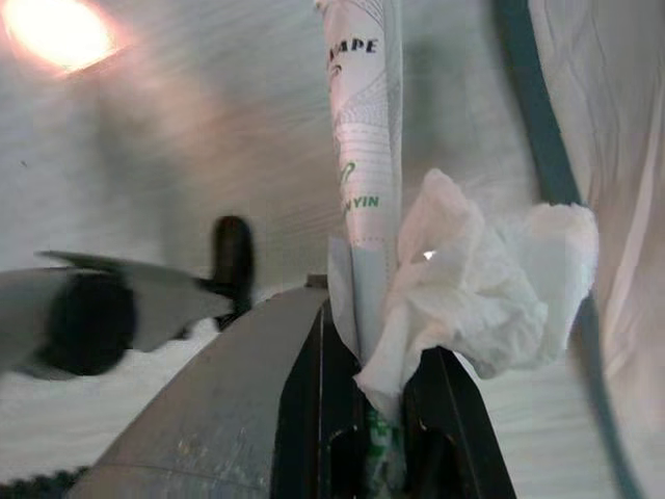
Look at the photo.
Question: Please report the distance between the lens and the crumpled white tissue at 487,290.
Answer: 0.074m

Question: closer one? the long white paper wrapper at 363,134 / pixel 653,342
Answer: the long white paper wrapper at 363,134

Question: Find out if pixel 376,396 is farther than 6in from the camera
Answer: no

